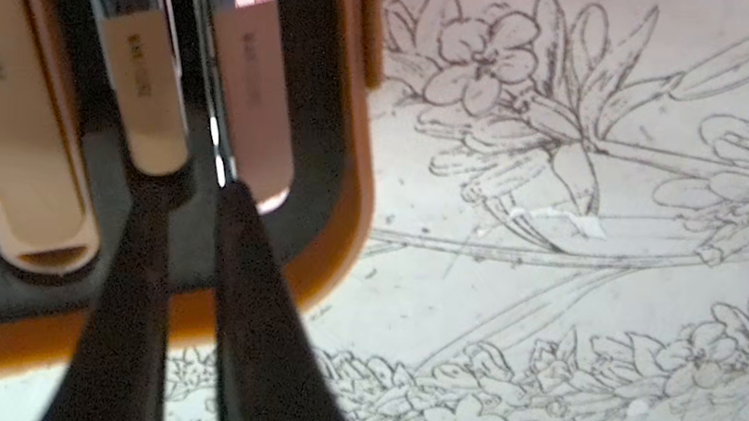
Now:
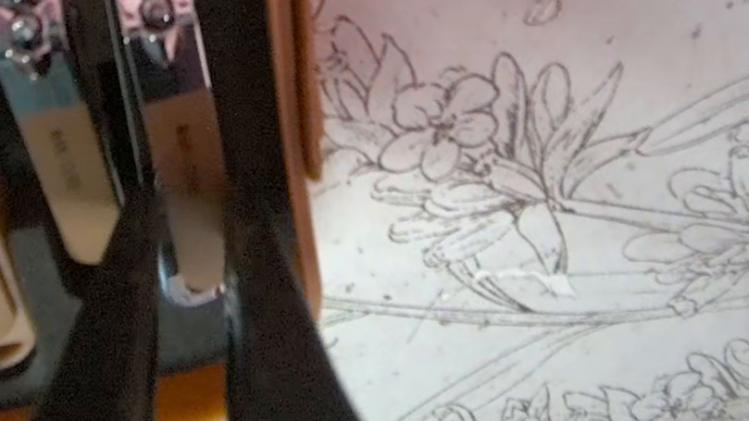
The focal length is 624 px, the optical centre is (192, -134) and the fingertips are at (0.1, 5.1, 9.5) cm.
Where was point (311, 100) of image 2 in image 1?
[374, 14]
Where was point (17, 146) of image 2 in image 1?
[95, 52]
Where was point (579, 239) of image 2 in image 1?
[611, 181]
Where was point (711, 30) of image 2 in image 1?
out of view
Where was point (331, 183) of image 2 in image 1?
[377, 113]
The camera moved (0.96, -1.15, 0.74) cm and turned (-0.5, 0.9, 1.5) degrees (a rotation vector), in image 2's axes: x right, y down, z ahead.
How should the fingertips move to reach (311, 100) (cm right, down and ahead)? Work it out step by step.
Same point in image 1: (374, 14)
Lens distortion: small
Corrected for the turn = (374, 14) rotated by (0.5, -0.9, -1.5) degrees = (367, 3)
Shift in y = 3 - 100 = -97 px
Pixels from centre = 3 - (-134) = 137 px
Depth = (focal length * move down - pixels from centre * move ahead) / shift = (624 * (-1.15) - 137 * 0.74) / (-97) = (-717.6 - 101.38) / (-97) = -818.98 / (-97) = 8.4 cm
Right of the camera: about 1.6 cm
Down from the camera: about 3.0 cm
Offset = (right, down, depth) - fingertips = (1.6, 3.0, 8.4) - (0.1, 5.1, 9.5) = (1.5, -2.1, -1.1) cm
Would the fingertips close on that exact spot? no
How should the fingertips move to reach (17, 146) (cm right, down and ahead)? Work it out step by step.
Same point in image 1: (95, 52)
Lens distortion: small
Corrected for the turn = (95, 52) rotated by (0.5, -0.9, -1.5) degrees = (90, 49)
Shift in y = 49 - 146 = -97 px
Pixels from centre = 49 - (-134) = 183 px
Depth = (focal length * move down - pixels from centre * move ahead) / shift = (624 * (-1.15) - 183 * 0.74) / (-97) = (-717.6 - 135.42) / (-97) = -853.02 / (-97) = 8.8 cm
Right of the camera: about -2.5 cm
Down from the camera: about 3.7 cm
Offset = (right, down, depth) - fingertips = (-2.5, 3.7, 8.8) - (0.1, 5.1, 9.5) = (-2.6, -1.4, -0.7) cm
Would the fingertips close on that exact spot? maybe
